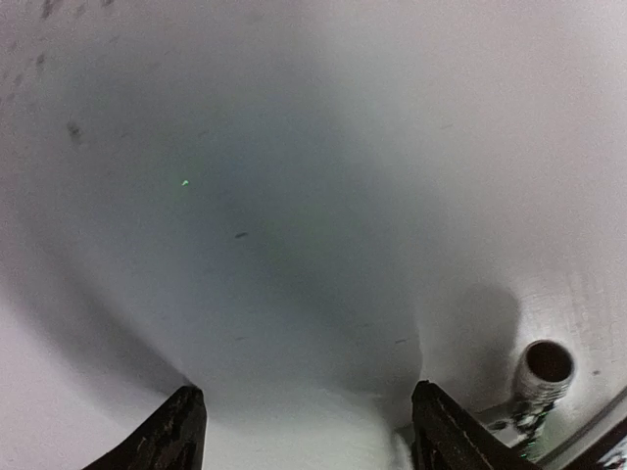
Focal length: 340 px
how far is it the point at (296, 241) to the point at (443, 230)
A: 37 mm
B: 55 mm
A
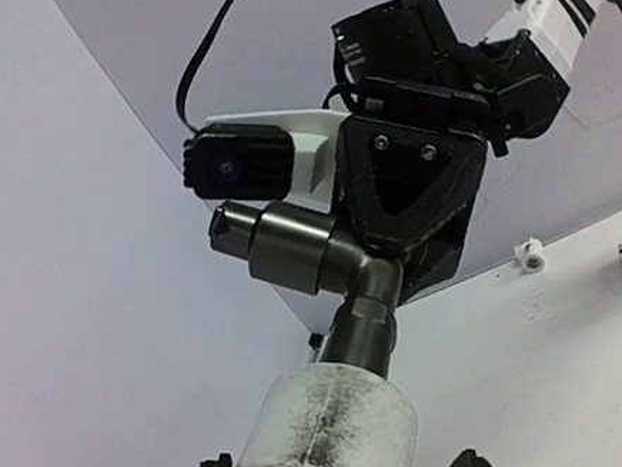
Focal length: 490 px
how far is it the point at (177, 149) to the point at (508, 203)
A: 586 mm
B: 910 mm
A
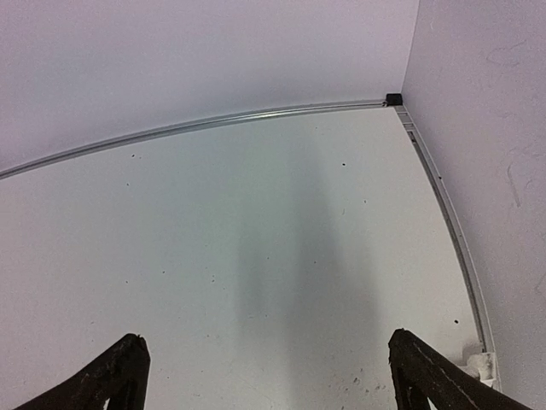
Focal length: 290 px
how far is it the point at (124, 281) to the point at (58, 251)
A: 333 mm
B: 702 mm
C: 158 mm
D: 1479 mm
C
